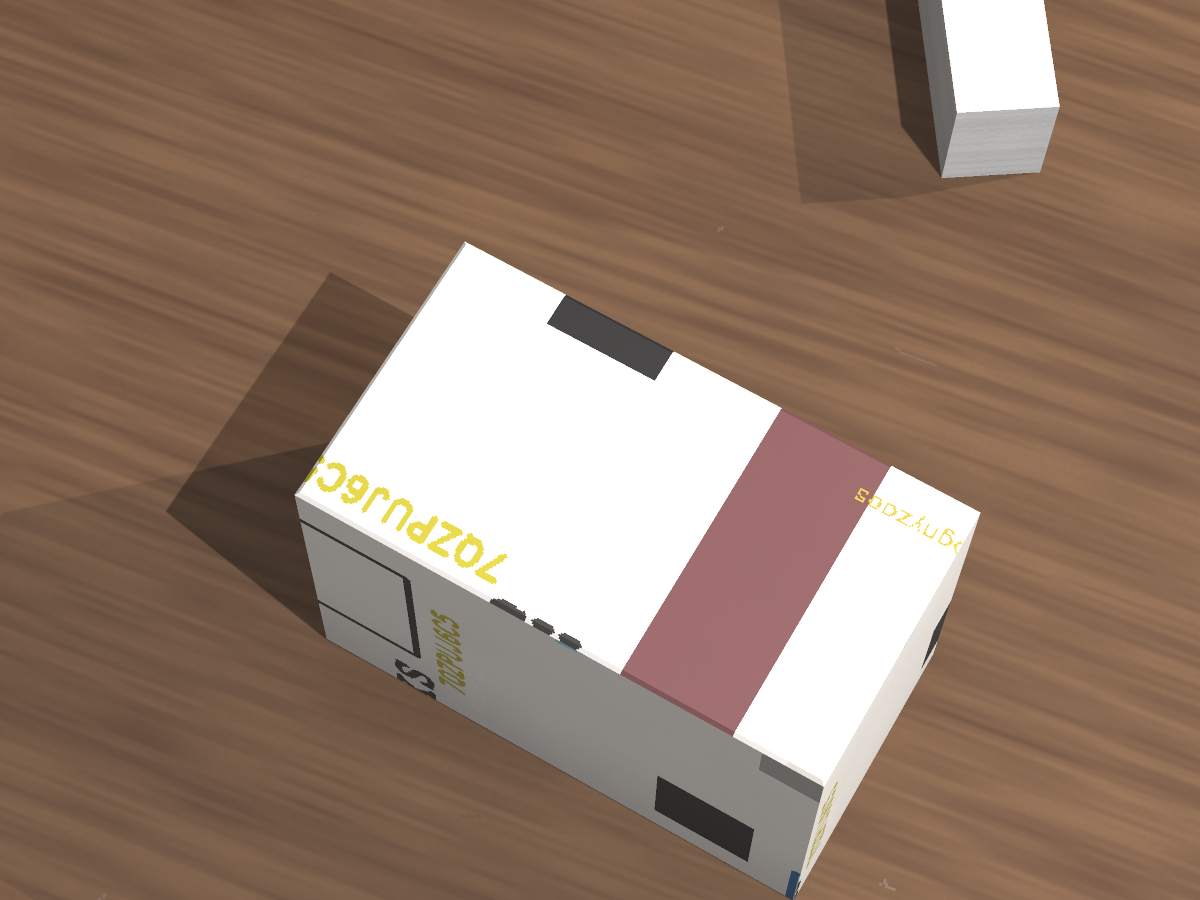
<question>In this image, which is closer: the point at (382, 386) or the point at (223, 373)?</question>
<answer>point at (382, 386)</answer>
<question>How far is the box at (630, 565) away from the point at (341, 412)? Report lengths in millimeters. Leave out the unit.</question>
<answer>125</answer>
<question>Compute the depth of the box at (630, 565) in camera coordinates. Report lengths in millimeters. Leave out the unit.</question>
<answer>566</answer>
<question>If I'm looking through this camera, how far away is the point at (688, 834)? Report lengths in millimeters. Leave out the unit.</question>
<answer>625</answer>
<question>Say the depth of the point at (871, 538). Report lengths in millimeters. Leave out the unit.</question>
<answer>568</answer>
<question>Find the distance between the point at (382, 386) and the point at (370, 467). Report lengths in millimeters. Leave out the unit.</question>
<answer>17</answer>
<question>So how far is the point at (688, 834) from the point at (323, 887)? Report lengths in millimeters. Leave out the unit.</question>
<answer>77</answer>
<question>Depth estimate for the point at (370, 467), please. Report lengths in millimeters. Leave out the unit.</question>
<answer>573</answer>
